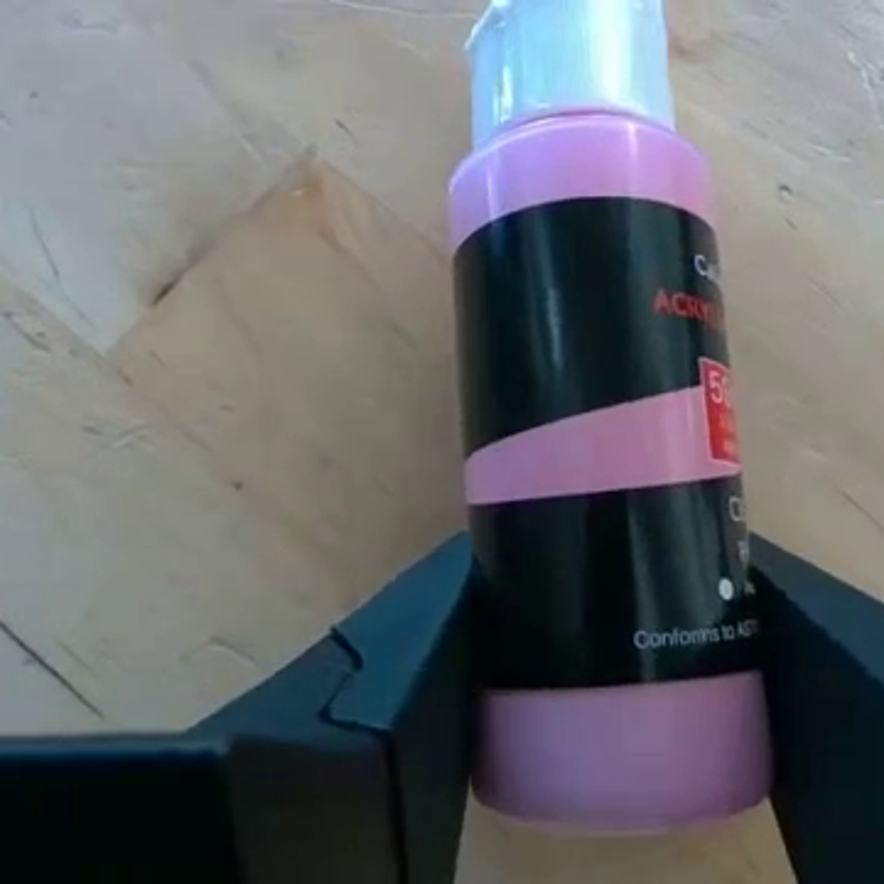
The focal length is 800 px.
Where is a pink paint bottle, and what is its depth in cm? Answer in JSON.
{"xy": [624, 715], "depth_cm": 7.7}
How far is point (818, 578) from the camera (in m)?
0.09
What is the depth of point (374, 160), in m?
0.12
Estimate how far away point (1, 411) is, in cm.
10.9
